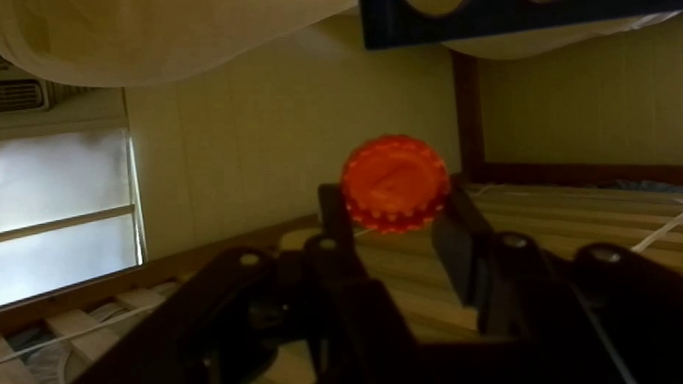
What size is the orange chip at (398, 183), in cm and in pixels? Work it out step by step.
True size ≈ 3.3 cm
Edge pixels: (340, 186), (449, 181)
Size in the image = √((449 − 340)² + (186 − 181)²) = 109 px
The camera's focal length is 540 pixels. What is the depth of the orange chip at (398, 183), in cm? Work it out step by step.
Depth = focal length × true size / size in the image = 540 × 3.3 / 109 = 16.3 cm
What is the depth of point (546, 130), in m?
1.87
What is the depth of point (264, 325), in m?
0.12
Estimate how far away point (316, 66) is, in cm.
171.5
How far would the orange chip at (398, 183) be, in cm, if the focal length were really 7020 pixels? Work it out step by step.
Depth = focal length × true size / size in the image = 7020 × 3.3 / 109 = 212.5 cm
